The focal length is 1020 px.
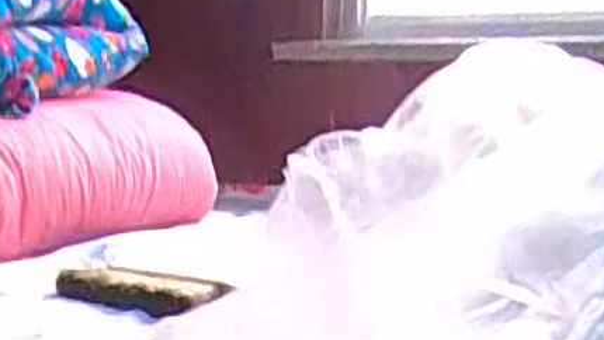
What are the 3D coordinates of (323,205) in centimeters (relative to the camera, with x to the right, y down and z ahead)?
(0.8, 1.5, 41.5)

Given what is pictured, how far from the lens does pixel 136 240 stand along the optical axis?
147.8cm

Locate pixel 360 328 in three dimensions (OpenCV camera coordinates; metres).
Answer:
(0.025, 0.067, 0.433)

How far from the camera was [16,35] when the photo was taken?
4.907ft

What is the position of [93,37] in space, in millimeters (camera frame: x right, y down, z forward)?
(-345, -220, 1673)

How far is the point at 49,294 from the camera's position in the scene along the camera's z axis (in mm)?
1108

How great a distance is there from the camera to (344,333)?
1.426ft

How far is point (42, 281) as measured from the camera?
1129mm

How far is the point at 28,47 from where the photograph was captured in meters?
1.522

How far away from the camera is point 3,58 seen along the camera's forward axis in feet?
4.868

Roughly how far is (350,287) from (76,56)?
131.5cm

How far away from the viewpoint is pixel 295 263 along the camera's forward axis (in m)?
0.426

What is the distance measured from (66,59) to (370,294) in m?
1.252

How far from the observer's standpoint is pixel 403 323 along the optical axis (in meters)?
0.430

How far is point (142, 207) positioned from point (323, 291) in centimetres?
127.6

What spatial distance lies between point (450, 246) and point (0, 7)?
3.953 ft
